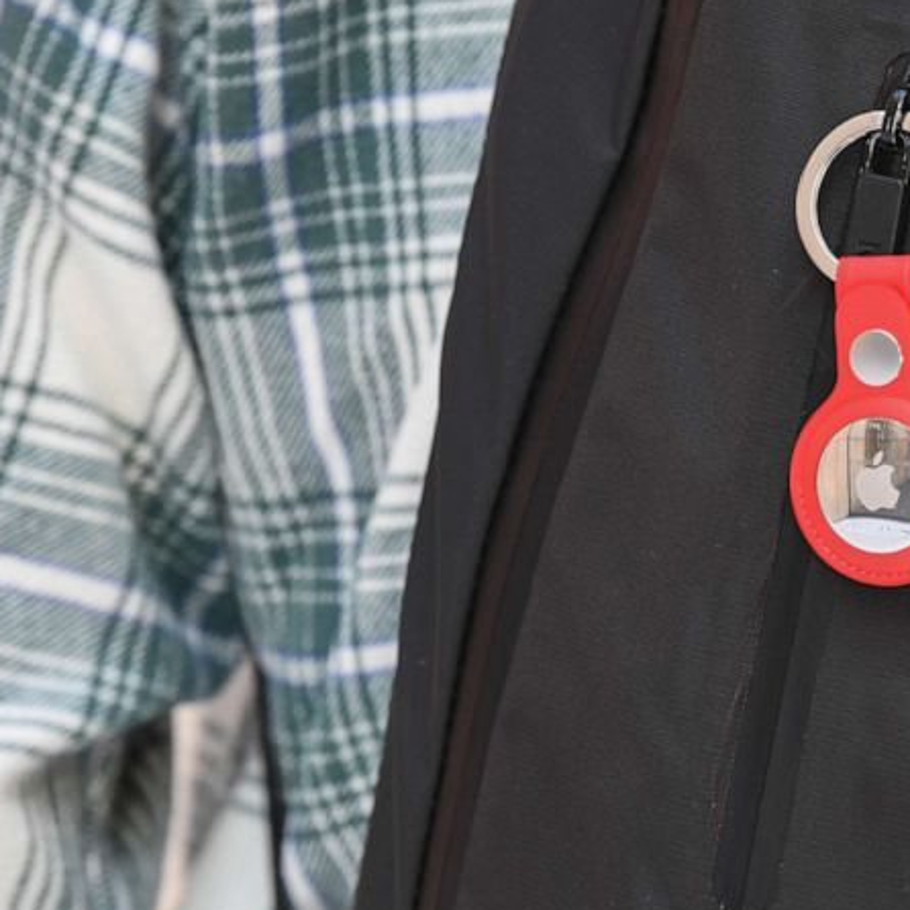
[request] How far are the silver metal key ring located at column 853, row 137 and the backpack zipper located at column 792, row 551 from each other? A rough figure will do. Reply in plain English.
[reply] Close to 9 centimeters.
